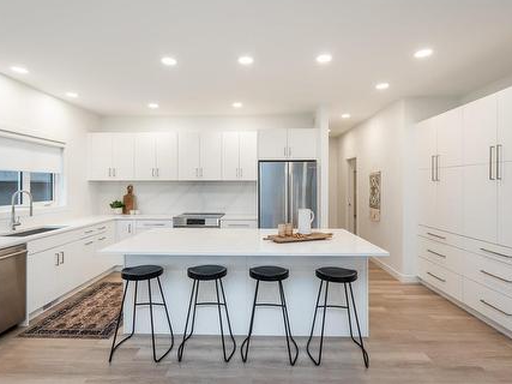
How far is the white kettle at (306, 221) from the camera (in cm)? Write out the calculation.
Opposite edges: (306, 208), (305, 234)
Actual size ≈ 25.0 cm
Size in the image = √((306 − 305)² + (234 − 208)²) = 26 px
Focal length ≈ 310 px
Distance from the camera = focal length × actual size ÷ size in the image = 310 × 25.0 ÷ 26 = 298.1 cm
